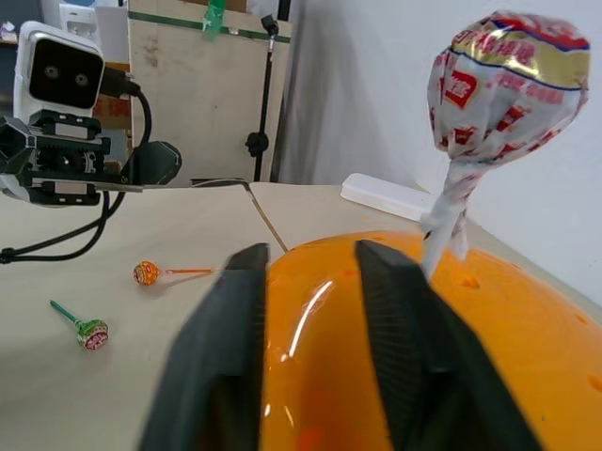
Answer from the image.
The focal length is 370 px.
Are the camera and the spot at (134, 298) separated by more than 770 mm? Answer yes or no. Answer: no
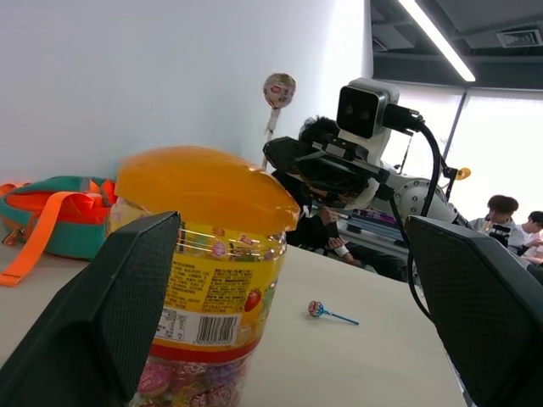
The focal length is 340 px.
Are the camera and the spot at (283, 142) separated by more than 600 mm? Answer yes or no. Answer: no
